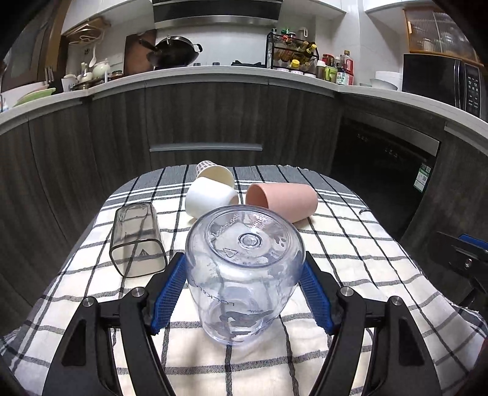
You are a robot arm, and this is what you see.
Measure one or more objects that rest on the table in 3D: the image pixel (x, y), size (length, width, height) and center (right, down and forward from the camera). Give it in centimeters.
- gray transparent cup: [244, 263]; [6.2, 6.1, 12.1]; [-0.2, 7.5, 11.8] cm

